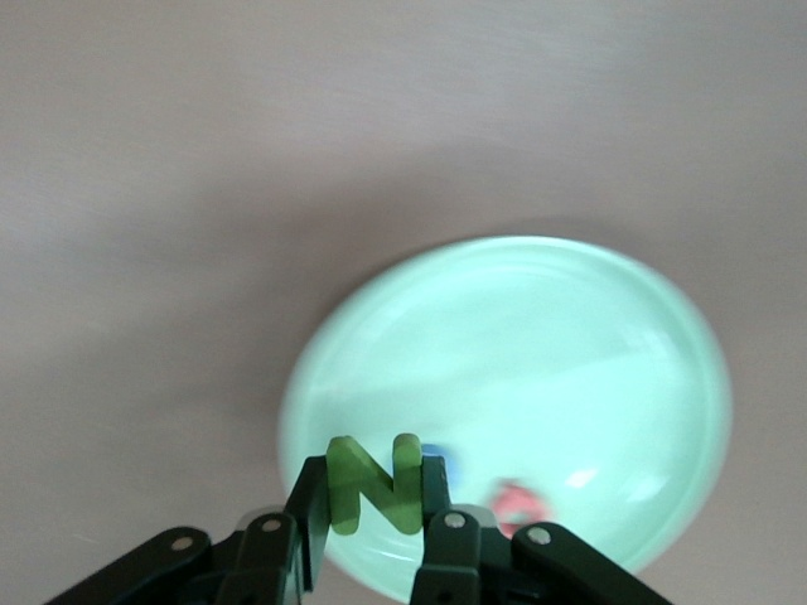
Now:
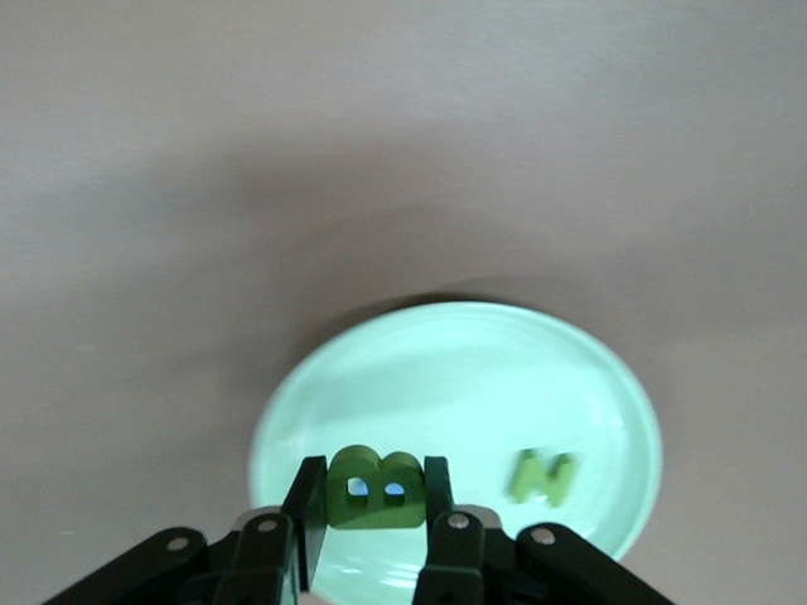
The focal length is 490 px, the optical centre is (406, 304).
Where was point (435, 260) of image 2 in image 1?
[460, 202]
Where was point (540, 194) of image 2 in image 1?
[567, 122]
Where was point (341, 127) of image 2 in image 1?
[353, 62]
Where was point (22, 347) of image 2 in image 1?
[21, 329]
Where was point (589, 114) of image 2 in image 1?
[613, 31]
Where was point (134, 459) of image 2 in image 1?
[147, 448]
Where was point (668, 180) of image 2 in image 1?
[701, 98]
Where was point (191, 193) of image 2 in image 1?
[196, 145]
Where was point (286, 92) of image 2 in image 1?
[294, 27]
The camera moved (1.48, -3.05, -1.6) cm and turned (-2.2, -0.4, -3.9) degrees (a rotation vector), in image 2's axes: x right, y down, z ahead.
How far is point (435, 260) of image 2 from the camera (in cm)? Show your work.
In image 1: (460, 202)
Lens distortion: small
Without the rotation = (460, 202) rotated by (2.2, 0.4, 3.9) degrees = (471, 186)
Disparity in y = 186 - 260 = -74 px
Pixels from centre = 186 - 304 = -118 px
Depth = (focal length * move down - pixels from centre * move ahead) / disparity = (490 * (-3.05) - (-118) * (-1.6)) / (-74) = (-1494.5 - 188.8) / (-74) = -1683.3 / (-74) = 22.7 cm
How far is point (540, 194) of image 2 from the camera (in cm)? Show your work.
In image 1: (567, 122)
Lens distortion: small
Without the rotation = (567, 122) rotated by (2.2, 0.4, 3.9) degrees = (586, 112)
Disparity in y = 112 - 194 = -82 px
Pixels from centre = 112 - 304 = -192 px
Depth = (focal length * move down - pixels from centre * move ahead) / disparity = (490 * (-3.05) - (-192) * (-1.6)) / (-82) = (-1494.5 - 307.2) / (-82) = -1801.7 / (-82) = 22.0 cm
